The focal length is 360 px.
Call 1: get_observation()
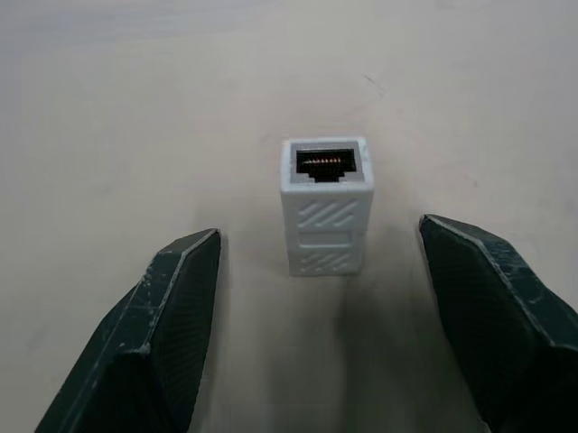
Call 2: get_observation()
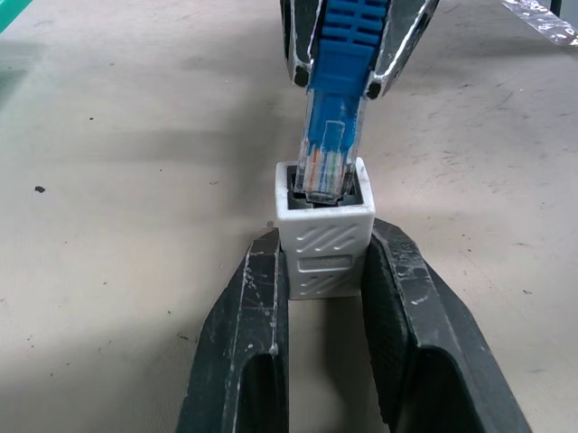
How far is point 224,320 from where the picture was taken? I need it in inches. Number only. 2.5
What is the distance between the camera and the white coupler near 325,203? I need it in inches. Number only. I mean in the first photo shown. 3.2
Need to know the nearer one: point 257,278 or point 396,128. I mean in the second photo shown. point 257,278
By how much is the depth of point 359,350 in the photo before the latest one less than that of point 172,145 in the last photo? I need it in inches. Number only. 1.8
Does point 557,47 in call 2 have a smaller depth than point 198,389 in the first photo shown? no
